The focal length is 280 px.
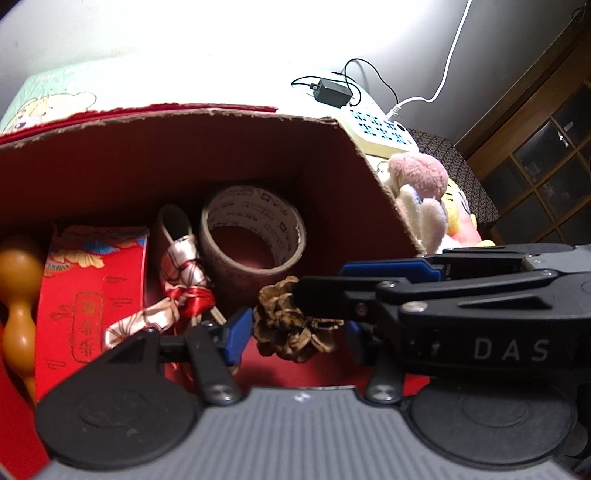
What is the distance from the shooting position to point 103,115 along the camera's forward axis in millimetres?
108

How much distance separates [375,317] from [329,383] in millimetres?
161

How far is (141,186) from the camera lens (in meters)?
0.164

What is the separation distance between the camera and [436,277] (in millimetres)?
131

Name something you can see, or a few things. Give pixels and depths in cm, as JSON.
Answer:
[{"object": "open red cardboard box", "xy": [185, 118], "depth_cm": 13.6}, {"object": "brown pine cone", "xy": [292, 328], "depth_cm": 14.3}]

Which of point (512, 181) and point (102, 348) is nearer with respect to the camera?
point (102, 348)

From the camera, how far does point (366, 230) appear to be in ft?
0.647

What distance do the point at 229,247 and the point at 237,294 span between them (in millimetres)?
56

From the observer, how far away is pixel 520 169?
40.91 inches

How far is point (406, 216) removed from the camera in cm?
22.6

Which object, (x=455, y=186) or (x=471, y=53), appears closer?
(x=455, y=186)

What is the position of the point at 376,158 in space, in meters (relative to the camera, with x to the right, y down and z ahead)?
(0.123, -0.150, 0.446)

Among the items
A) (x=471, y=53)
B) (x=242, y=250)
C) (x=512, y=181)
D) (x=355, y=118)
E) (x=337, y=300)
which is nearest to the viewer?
(x=337, y=300)

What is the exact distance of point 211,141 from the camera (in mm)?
163

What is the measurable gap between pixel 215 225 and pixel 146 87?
27.5 centimetres

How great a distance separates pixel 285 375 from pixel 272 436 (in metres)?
0.182

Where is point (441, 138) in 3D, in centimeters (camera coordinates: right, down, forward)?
(63.0, -49.4, 108.8)

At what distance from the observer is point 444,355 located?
2.47 inches
